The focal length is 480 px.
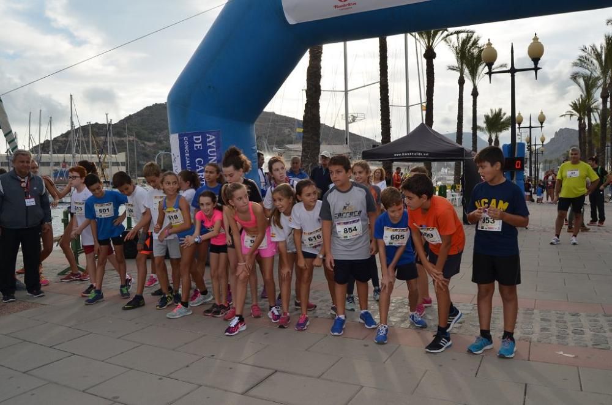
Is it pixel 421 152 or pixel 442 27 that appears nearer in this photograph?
pixel 442 27

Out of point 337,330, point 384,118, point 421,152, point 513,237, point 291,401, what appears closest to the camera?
point 291,401

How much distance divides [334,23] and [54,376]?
5.68 metres

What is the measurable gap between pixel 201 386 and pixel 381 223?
2.08 meters

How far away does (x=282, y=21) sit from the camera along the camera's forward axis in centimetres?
711

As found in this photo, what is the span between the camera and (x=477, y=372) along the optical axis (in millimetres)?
3559

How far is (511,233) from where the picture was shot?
3.84 metres

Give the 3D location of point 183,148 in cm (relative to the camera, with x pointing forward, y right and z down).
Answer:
(758, -192, -84)

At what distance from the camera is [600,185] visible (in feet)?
40.8

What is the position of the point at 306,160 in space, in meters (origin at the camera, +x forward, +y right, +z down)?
(12.99, 0.02, -1.12)

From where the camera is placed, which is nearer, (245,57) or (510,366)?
(510,366)

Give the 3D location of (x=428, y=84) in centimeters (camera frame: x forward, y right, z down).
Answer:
(2423, 611, -589)

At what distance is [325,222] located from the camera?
4.58 metres

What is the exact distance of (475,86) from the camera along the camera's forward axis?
1405 inches

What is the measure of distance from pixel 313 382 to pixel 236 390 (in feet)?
1.81

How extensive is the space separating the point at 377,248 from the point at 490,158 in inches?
54.0

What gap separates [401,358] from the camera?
3.92 metres

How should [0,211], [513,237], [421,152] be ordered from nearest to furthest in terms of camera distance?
[513,237], [0,211], [421,152]

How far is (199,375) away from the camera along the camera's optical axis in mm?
3734

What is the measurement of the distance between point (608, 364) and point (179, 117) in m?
6.34

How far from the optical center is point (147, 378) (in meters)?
3.72

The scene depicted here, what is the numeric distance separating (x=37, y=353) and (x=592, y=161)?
13.4 metres

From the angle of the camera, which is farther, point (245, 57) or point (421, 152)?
point (421, 152)
